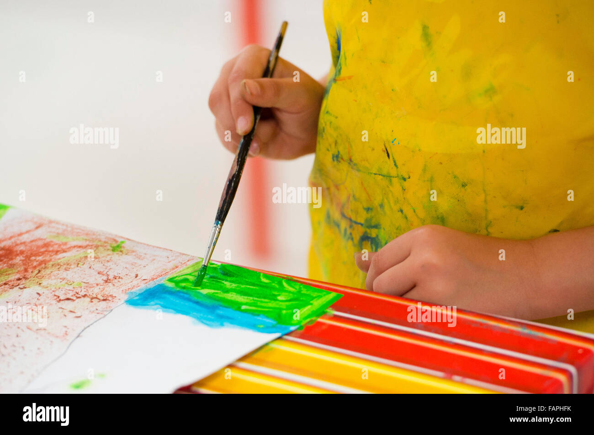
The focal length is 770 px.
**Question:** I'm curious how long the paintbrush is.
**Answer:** Taking its longest dimension, the paintbrush measures about 175 millimeters.

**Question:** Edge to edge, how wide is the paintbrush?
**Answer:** The paintbrush is approximately 7 millimeters in width.

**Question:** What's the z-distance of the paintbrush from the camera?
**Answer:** From where the picture was taken, the paintbrush is about 494 millimeters away.

